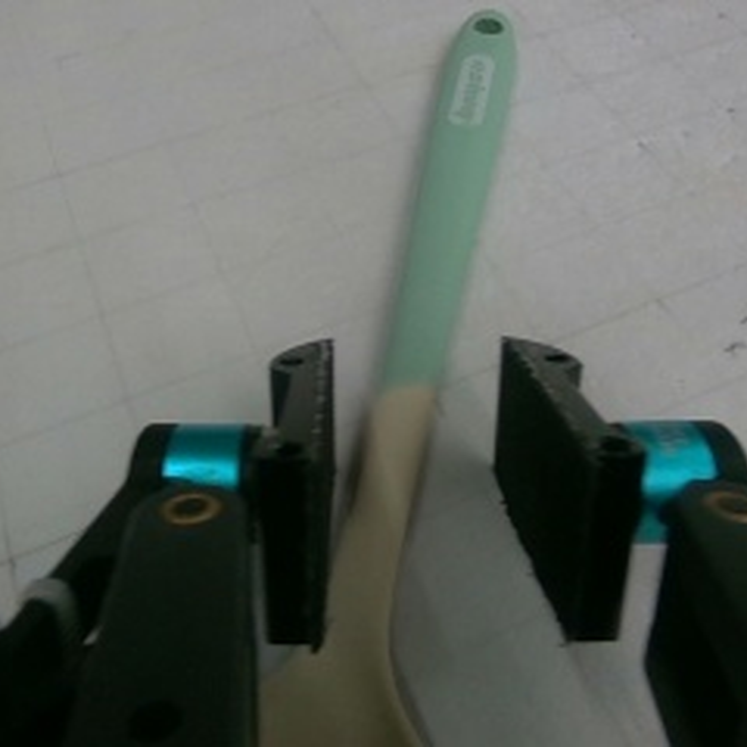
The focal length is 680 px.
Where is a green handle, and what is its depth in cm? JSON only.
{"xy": [465, 135], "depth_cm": 14.9}
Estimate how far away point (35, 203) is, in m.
0.14
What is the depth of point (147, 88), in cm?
16.4
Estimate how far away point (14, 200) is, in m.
0.14
